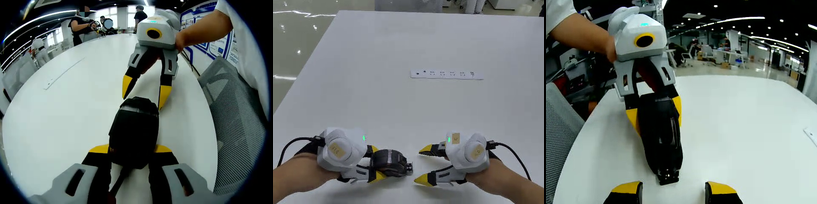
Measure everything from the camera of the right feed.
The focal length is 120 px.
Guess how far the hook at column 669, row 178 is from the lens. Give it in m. 0.124 metres
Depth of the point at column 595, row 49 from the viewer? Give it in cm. 21.3 centimetres
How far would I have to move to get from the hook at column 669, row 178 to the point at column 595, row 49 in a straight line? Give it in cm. 30.4 centimetres
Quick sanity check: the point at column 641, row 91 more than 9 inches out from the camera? Yes
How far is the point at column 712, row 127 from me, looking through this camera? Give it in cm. 22.2 centimetres
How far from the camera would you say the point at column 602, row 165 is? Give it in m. 0.140 metres
